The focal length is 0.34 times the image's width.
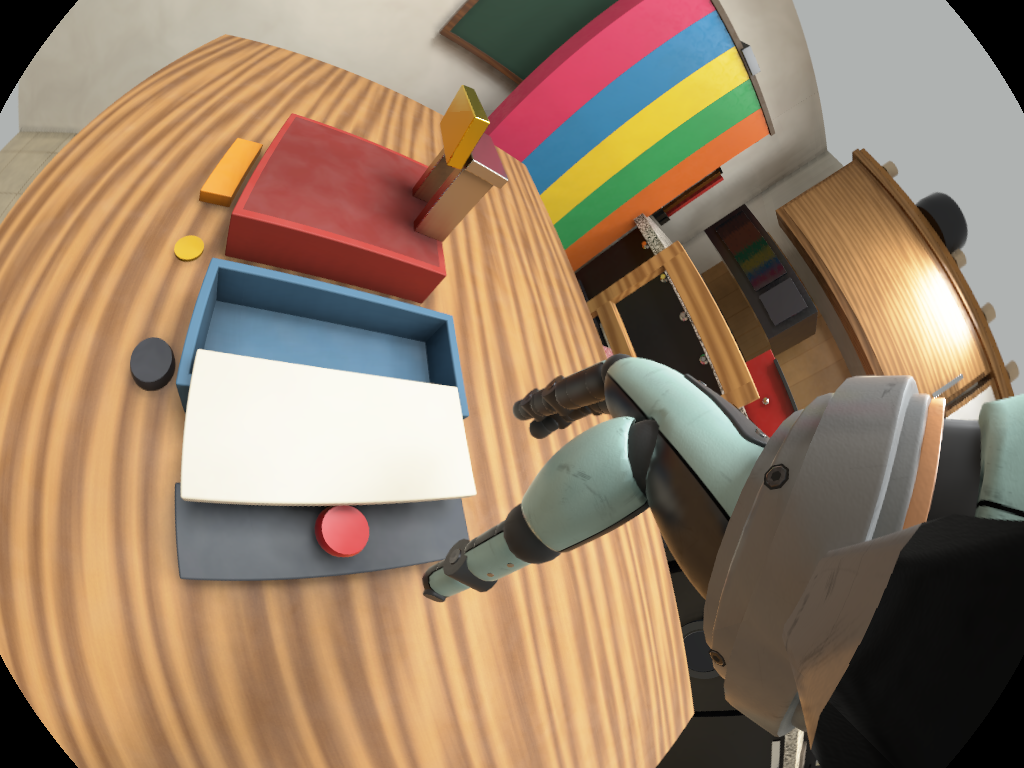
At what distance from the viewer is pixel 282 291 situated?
0.261 meters

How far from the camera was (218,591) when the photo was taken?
0.162 metres

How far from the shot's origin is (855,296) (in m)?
1.168

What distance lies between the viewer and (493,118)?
101.0cm

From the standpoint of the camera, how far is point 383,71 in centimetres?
96.6

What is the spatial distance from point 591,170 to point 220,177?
4.370 ft

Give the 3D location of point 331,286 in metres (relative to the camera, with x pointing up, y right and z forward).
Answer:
(0.090, -0.166, 0.284)

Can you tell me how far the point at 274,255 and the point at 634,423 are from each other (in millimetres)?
382

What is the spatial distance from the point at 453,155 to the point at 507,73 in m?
1.318

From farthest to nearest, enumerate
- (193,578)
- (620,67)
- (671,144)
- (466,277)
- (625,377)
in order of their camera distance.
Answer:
(671,144)
(620,67)
(466,277)
(193,578)
(625,377)

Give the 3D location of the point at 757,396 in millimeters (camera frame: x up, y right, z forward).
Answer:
(-26, 514, 606)

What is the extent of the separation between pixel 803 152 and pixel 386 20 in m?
2.732

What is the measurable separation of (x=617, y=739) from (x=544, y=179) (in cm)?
164.2

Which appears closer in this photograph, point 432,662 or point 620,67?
point 432,662

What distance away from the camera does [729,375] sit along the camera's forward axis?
65.8 centimetres

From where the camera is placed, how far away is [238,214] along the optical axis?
233 mm

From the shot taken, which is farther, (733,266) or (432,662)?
(733,266)

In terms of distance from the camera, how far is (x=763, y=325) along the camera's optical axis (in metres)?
1.365

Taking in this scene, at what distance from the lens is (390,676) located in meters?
0.215

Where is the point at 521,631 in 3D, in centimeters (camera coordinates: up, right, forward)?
(-27.6, 1.1, 32.2)

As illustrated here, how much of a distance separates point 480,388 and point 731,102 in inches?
61.16

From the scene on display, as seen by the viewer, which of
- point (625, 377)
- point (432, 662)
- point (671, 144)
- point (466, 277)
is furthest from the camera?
point (671, 144)

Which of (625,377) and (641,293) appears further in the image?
(641,293)
